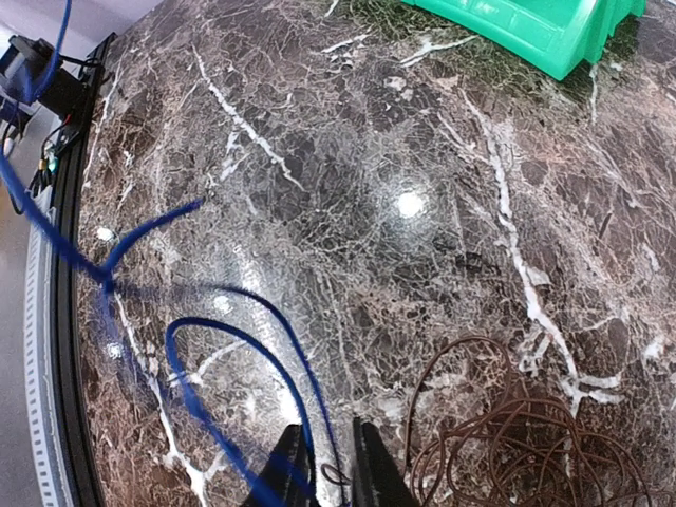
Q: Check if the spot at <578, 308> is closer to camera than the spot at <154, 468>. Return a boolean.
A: True
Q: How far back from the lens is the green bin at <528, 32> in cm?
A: 15.9 cm.
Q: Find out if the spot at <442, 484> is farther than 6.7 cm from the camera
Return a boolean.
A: True
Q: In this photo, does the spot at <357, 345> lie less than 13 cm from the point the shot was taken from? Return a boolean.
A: False
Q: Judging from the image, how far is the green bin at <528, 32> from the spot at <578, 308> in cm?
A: 15.5 cm.
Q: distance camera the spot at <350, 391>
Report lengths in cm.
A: 17.4 cm.
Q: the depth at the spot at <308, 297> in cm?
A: 19.9 cm.
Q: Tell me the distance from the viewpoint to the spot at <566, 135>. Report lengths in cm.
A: 17.2 cm.
